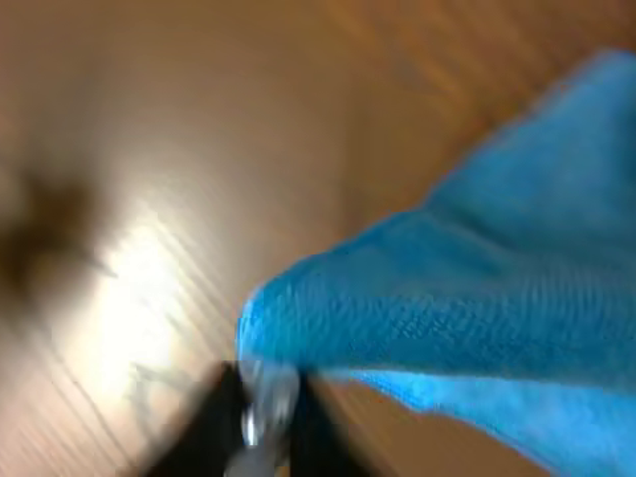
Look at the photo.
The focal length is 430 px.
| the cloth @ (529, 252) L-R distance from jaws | right: 12.7 cm |
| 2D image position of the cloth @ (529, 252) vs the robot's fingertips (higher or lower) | higher |
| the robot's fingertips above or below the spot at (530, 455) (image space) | above |
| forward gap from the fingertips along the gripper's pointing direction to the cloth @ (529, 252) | 10.9 cm |
